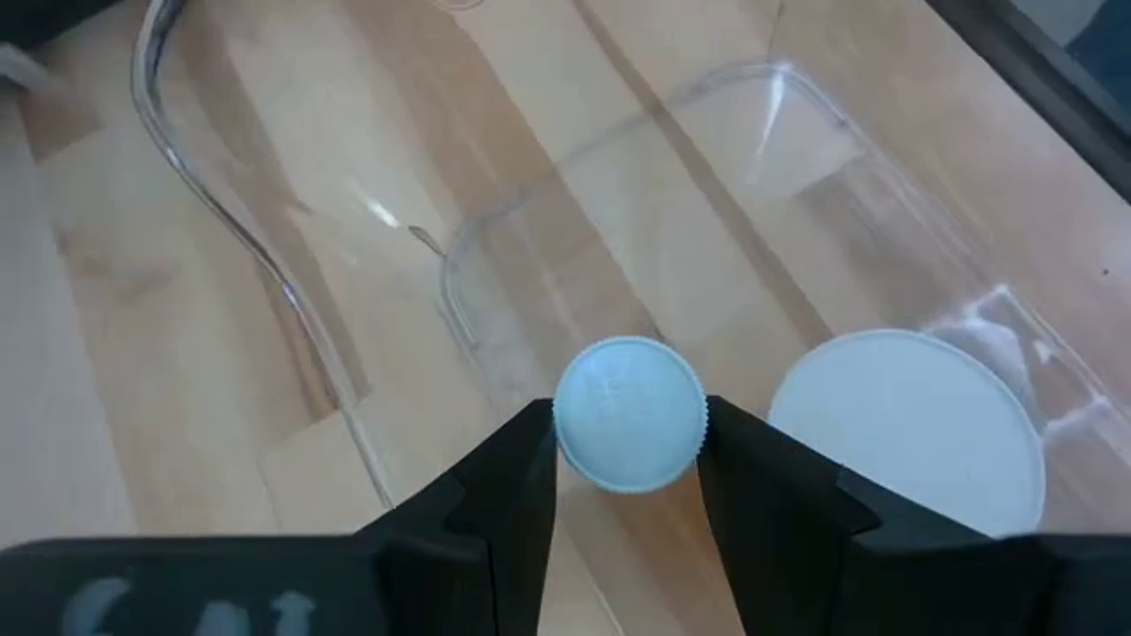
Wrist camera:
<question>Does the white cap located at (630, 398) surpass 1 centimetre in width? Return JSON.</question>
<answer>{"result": true}</answer>
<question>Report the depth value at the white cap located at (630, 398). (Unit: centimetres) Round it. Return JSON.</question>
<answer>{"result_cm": 9}</answer>
